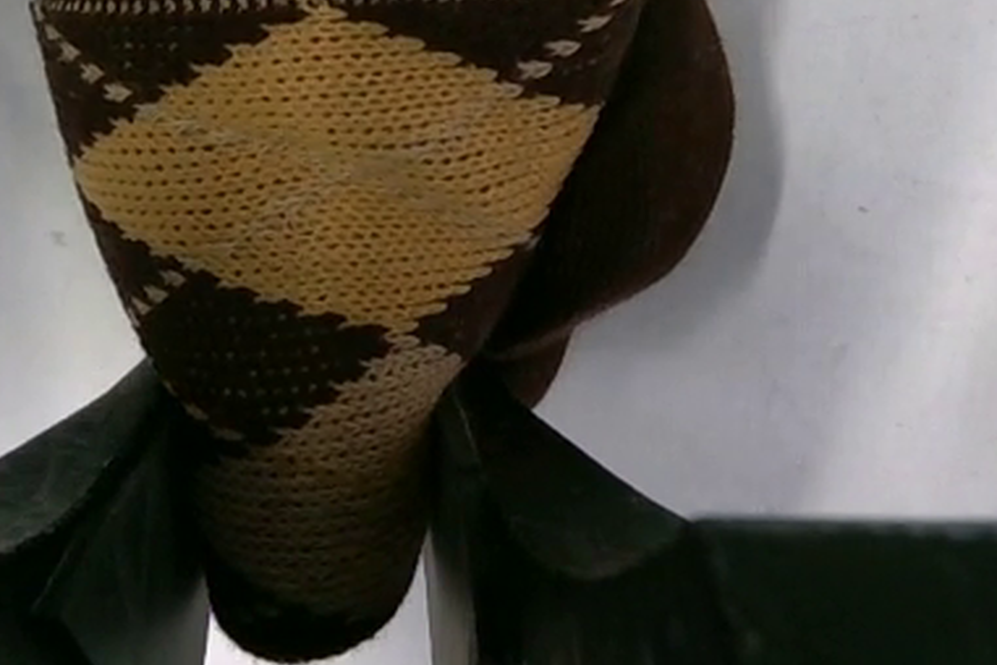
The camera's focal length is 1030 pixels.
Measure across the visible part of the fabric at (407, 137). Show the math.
Physical size ≈ 6.8 cm
Opposite edges: (97, 237), (715, 38)
Apparent size = √((715 − 97)² + (237 − 38)²) = 649 px
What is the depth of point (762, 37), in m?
0.117
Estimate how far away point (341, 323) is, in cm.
9.8
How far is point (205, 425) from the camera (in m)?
0.103
